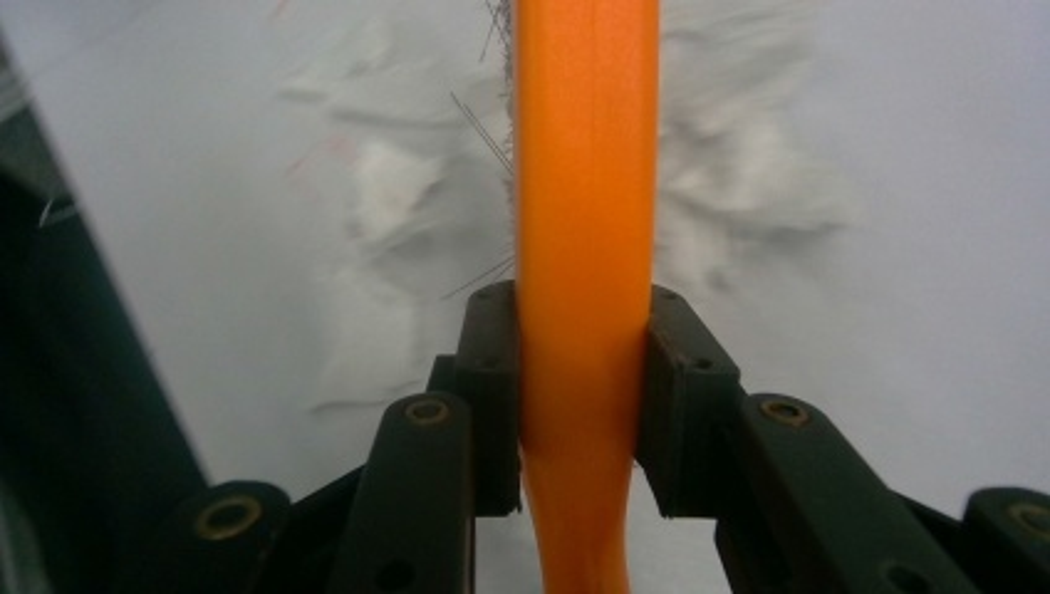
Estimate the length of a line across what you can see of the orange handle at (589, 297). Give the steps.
Actual size ≈ 2.1 cm
Endpoints: (518, 297), (647, 297)
Size in the image = 647 − 518 = 129 px
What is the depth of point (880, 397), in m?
0.18
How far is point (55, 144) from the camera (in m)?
0.23
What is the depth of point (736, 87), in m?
0.21
